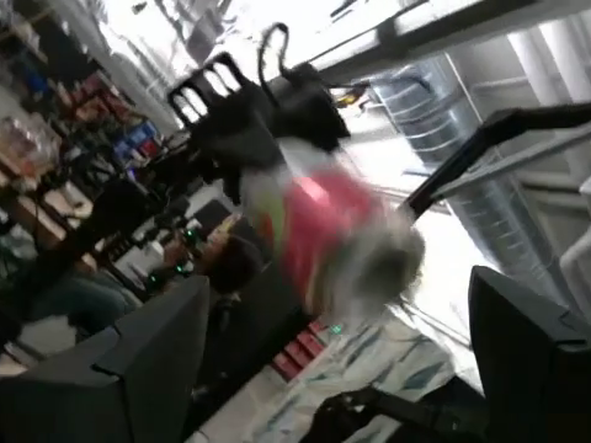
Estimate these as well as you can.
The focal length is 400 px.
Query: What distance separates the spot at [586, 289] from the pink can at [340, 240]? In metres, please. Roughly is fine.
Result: 3.1 m
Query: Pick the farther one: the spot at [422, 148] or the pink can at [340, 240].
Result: the spot at [422, 148]
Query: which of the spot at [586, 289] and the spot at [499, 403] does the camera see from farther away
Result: the spot at [586, 289]
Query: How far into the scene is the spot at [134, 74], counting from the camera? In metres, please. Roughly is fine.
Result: 4.9 m
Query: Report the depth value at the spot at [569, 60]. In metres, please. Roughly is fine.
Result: 2.2 m
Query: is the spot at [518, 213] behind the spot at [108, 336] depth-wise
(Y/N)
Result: Y
